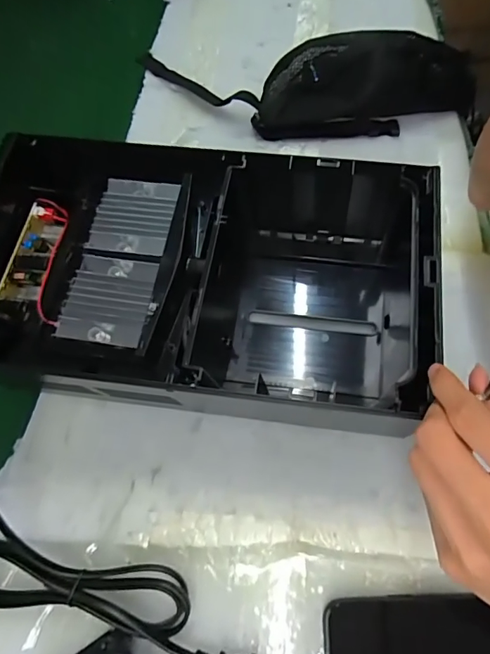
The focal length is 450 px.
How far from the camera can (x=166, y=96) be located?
579 millimetres

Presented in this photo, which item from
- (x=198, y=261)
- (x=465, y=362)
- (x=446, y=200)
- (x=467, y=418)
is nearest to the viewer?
(x=467, y=418)

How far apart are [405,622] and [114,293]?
31.9 cm

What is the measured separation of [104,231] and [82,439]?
0.627 feet

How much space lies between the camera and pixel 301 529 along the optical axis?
1.207 feet

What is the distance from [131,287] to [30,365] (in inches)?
3.27

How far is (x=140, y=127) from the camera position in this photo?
56.6 centimetres

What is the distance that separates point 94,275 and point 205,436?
0.575 feet

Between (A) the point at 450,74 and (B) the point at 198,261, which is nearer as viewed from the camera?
(B) the point at 198,261

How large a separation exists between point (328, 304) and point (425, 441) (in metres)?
0.233

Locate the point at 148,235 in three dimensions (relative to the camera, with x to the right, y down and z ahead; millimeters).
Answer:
(-74, -73, 352)

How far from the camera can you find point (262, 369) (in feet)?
1.388

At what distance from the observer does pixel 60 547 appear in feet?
1.268

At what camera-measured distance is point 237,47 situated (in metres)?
0.629

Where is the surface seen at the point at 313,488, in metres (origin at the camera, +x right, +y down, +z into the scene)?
(0.059, 0.133, 0.389)

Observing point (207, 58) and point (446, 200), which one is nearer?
point (446, 200)

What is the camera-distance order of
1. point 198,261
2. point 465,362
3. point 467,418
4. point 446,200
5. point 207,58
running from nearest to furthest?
point 467,418, point 198,261, point 465,362, point 446,200, point 207,58

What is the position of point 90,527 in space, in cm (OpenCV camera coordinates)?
(-11.8, 15.3, 38.4)

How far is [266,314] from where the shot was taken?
0.442 m

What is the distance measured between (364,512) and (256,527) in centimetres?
8.7

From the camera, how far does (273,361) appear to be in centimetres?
42.5

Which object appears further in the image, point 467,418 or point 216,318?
point 216,318

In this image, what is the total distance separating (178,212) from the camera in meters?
0.342
